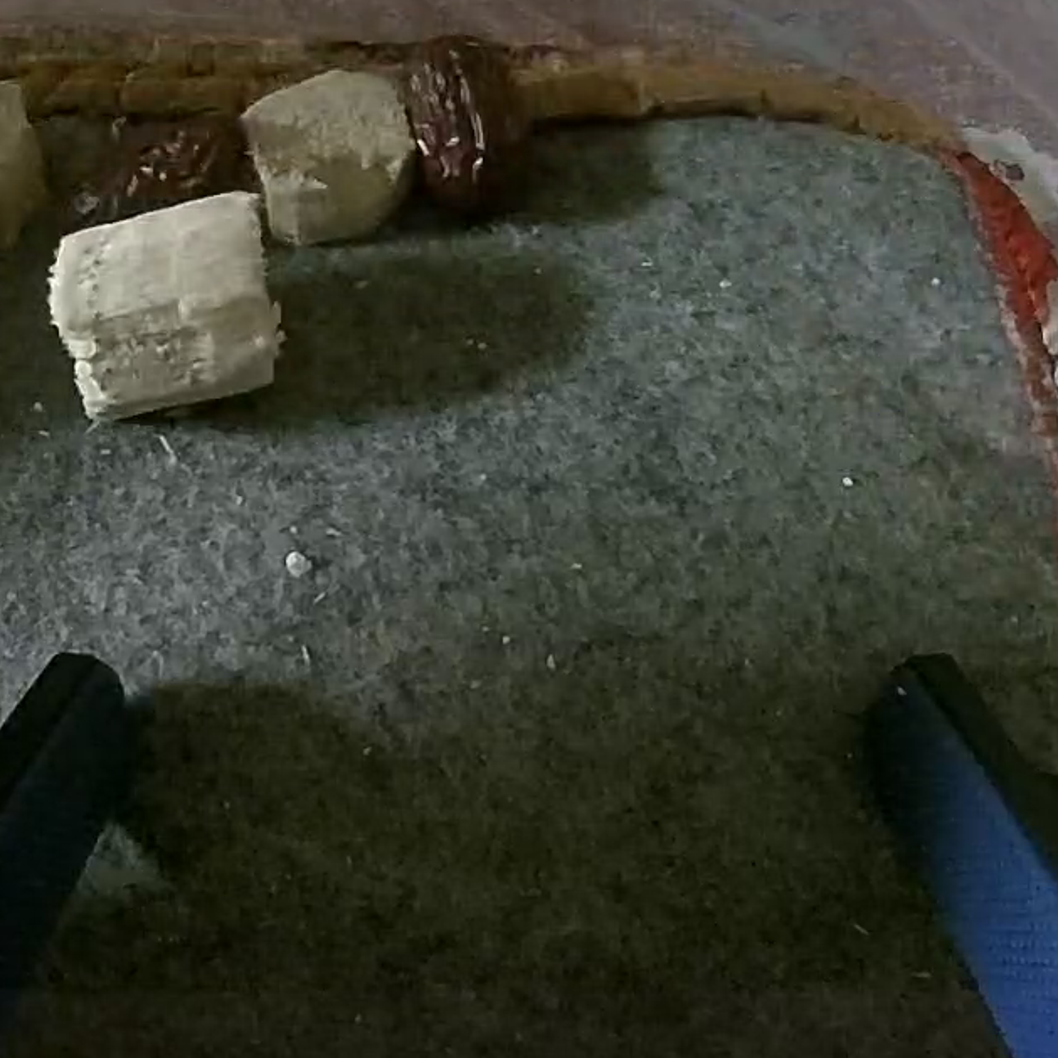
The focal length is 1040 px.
How wide does the hand have to open to take the dark brown date @ (471, 123)?

17mm

